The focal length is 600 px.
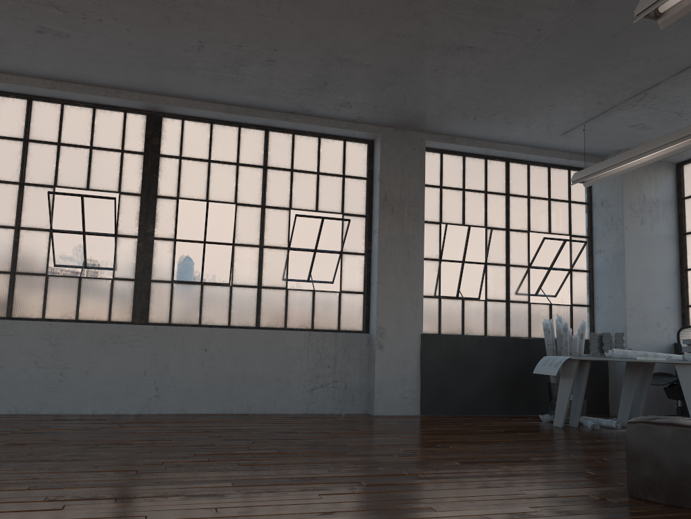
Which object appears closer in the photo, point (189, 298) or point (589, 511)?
point (589, 511)

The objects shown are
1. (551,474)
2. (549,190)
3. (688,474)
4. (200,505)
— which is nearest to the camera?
(200,505)

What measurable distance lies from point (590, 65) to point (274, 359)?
165 inches

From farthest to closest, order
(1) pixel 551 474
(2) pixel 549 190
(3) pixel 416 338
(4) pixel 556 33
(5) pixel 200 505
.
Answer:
(2) pixel 549 190 → (3) pixel 416 338 → (4) pixel 556 33 → (1) pixel 551 474 → (5) pixel 200 505

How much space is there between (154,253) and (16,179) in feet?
4.94

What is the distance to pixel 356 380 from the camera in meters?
6.67

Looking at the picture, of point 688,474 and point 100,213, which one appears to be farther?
point 100,213

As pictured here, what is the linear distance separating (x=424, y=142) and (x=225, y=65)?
2568 mm

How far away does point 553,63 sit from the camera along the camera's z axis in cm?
529

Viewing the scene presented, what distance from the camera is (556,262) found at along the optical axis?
7.58 m

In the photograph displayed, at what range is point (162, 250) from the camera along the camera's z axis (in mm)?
6312

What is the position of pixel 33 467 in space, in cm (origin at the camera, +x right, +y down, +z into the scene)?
(-175, 107, 336)

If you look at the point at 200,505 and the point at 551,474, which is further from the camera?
the point at 551,474

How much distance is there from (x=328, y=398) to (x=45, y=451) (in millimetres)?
3241

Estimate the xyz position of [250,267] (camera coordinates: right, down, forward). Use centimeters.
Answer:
(-105, -10, 655)

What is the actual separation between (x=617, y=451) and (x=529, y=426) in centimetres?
143

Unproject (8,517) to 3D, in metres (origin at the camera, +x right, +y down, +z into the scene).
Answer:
(-1.35, 0.97, 2.39)

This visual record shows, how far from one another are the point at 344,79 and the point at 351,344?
2.82 metres

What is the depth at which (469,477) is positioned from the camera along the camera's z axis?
3441 millimetres

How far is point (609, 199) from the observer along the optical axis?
298 inches

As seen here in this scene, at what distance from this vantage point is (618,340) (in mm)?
5981

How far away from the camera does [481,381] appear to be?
22.6 ft

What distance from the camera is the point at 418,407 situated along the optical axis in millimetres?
6656
